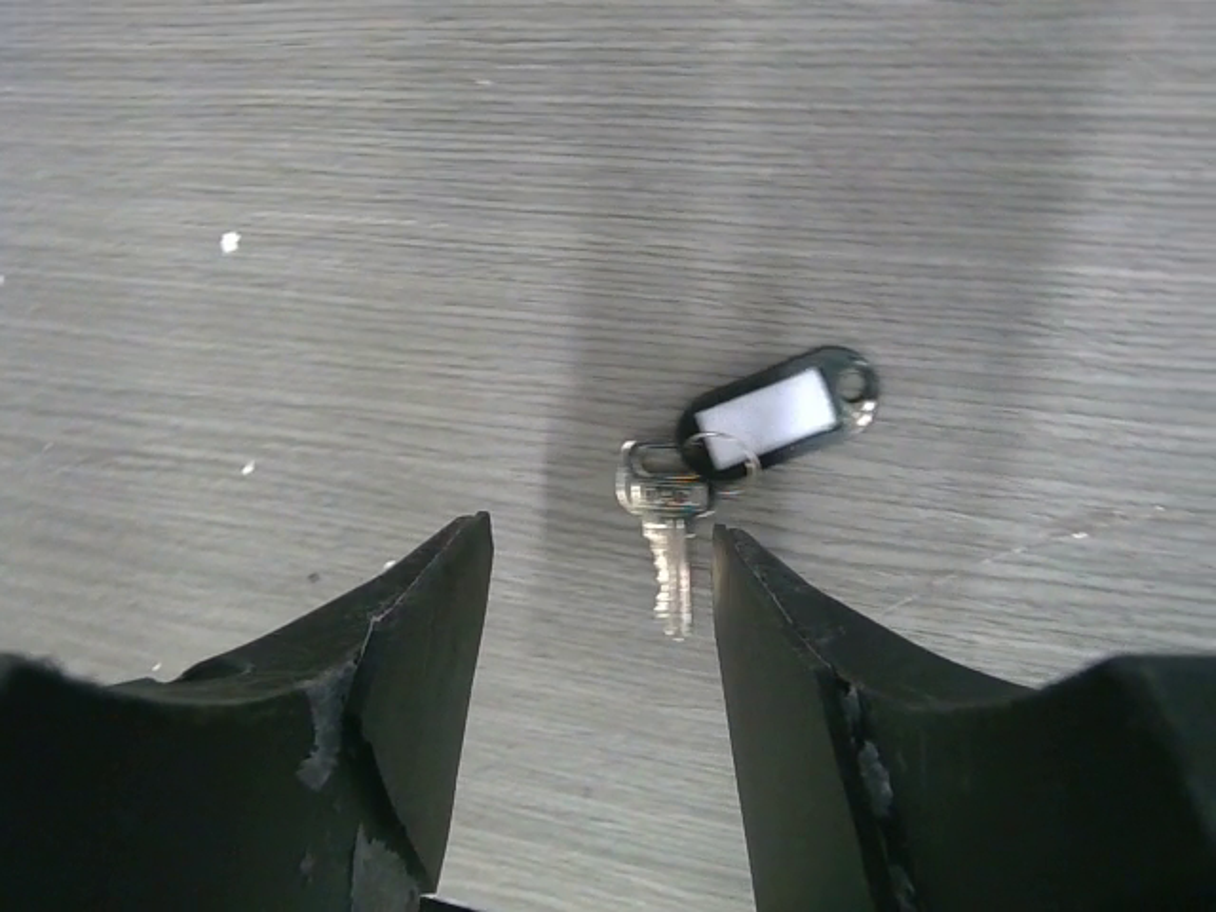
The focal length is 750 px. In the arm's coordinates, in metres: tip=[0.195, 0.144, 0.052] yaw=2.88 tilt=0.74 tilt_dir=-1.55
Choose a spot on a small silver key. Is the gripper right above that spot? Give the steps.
Small silver key: at (665, 536)
Going straight down, the gripper lands at: (639, 501)
Offset right in the picture ≈ 0.006 m
Offset up in the picture ≈ -0.009 m
Picture right, in the arm's axes = (cos(yaw), sin(yaw)) = (cos(2.88), sin(2.88)) = (-0.966, 0.259)
Picture up, in the arm's axes = (-sin(yaw), cos(yaw)) = (-0.259, -0.966)
Move = offset right × picture right + offset up × picture up = 0.006 × (-0.966, 0.259) + (-0.009) × (-0.259, -0.966) = (-0.003, 0.010) m
Goal = tip + move = (0.195, 0.144) + (-0.003, 0.010) = (0.192, 0.154) m
Distance to move = √((-0.003)² + 0.010²) = 0.010 m
Lined up (within 0.02 m)? 0.010 < 0.02, so yes
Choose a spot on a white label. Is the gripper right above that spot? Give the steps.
White label: at (779, 409)
Going straight down, the gripper lands at: (639, 501)
Offset right in the picture ≈ 0.034 m
Offset up in the picture ≈ 0.025 m
Picture right, in the arm's axes = (cos(yaw), sin(yaw)) = (cos(2.88), sin(2.88)) = (-0.966, 0.259)
Picture up, in the arm's axes = (-sin(yaw), cos(yaw)) = (-0.259, -0.966)
Move = offset right × picture right + offset up × picture up = 0.034 × (-0.966, 0.259) + 0.025 × (-0.259, -0.966) = (-0.039, -0.015) m
Goal = tip + move = (0.195, 0.144) + (-0.039, -0.015) = (0.156, 0.129) m
Distance to move = √((-0.039)² + (-0.015)²) = 0.042 m
Lined up (within 0.02 m)? 0.042 ≥ 0.02, so no
